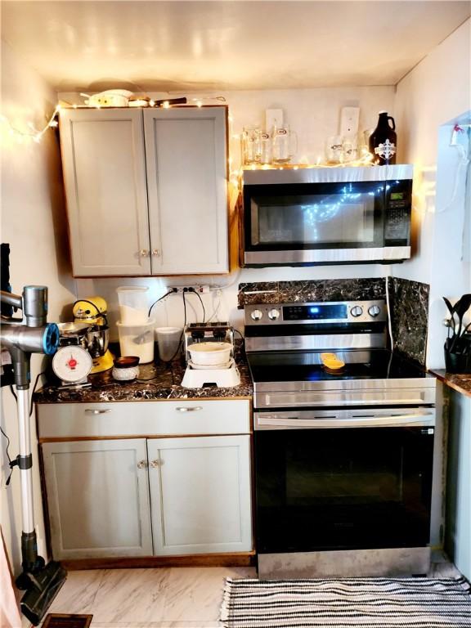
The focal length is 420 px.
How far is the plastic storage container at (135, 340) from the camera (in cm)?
221.3
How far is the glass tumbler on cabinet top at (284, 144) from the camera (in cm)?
218.8
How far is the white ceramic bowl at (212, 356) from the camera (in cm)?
192.1
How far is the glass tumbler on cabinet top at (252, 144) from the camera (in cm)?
219.5
